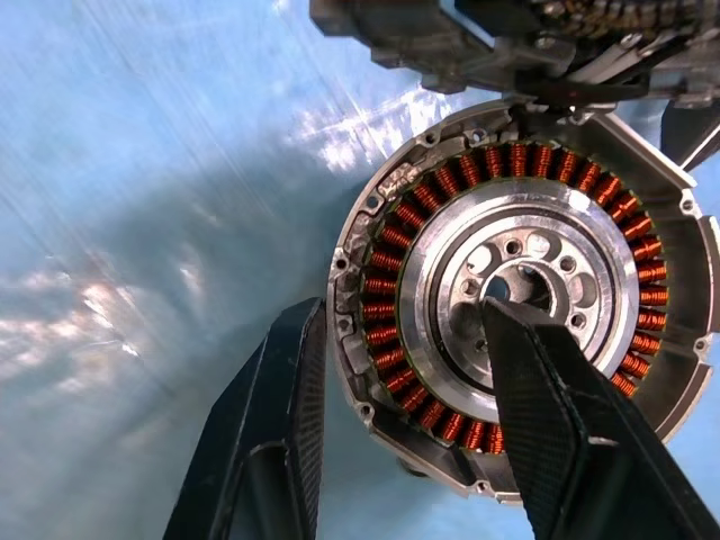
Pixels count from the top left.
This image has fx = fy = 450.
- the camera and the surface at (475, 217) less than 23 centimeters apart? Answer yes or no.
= yes
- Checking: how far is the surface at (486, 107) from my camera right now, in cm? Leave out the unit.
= 10.1
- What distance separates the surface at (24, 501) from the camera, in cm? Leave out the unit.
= 10.4
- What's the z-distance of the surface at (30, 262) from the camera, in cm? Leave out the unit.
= 10.3
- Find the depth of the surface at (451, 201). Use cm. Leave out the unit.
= 10.4
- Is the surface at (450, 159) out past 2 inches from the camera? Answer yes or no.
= yes
